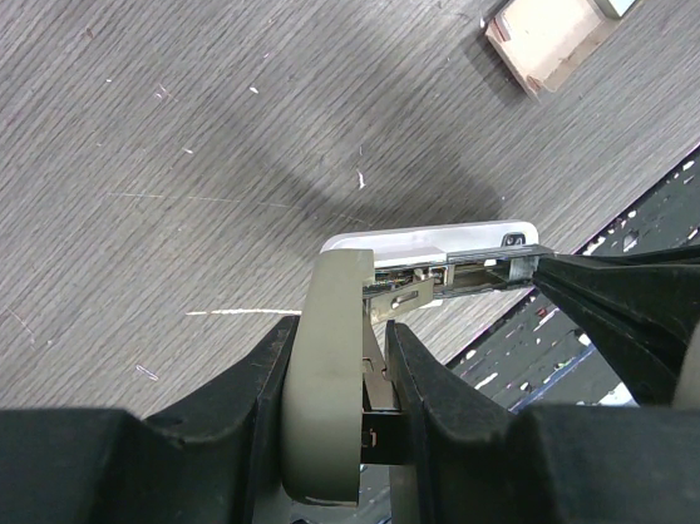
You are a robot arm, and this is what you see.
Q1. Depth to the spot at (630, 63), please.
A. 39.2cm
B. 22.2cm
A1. B. 22.2cm

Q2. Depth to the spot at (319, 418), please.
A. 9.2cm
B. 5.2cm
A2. A. 9.2cm

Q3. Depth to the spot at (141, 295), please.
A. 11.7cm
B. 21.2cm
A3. B. 21.2cm

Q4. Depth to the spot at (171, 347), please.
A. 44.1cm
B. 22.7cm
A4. B. 22.7cm

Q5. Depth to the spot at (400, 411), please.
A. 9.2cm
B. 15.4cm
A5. A. 9.2cm

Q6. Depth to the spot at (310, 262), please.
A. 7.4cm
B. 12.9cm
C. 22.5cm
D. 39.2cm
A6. C. 22.5cm

